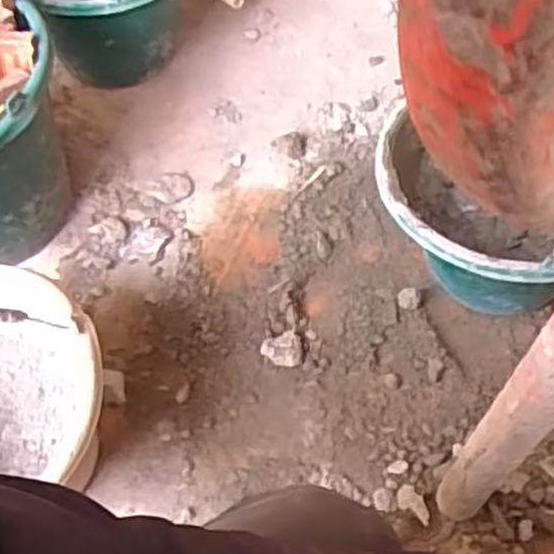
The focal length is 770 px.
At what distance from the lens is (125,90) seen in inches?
42.77

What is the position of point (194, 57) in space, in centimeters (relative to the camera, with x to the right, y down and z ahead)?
(-11.8, -31.4, 112.6)

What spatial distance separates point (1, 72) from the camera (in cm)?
79.1

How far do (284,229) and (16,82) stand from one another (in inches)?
13.34

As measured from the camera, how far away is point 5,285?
0.722m

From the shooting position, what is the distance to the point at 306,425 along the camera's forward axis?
79.9 centimetres

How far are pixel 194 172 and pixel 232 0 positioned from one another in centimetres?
28.5

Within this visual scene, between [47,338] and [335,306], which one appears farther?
[335,306]

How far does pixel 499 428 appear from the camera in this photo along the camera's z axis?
20.45 inches

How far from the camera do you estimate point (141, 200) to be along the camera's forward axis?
977 millimetres

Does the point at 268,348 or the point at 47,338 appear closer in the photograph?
the point at 47,338

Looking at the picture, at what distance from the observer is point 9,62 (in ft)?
2.591

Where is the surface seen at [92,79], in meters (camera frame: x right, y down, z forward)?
(-0.256, -0.274, 1.096)

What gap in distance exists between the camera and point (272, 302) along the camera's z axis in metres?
0.882

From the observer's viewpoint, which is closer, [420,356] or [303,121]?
[420,356]

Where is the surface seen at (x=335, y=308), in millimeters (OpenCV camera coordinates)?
(68, 37, 873)

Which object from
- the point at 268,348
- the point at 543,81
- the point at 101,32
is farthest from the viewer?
the point at 101,32

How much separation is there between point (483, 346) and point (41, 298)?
464 mm

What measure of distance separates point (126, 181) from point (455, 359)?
1.545ft

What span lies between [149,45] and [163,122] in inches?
3.95

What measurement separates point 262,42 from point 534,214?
1.053 meters

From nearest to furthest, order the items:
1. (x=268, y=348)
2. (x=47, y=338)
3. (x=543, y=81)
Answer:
(x=543, y=81) < (x=47, y=338) < (x=268, y=348)

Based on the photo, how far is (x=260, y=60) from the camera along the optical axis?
1122 mm
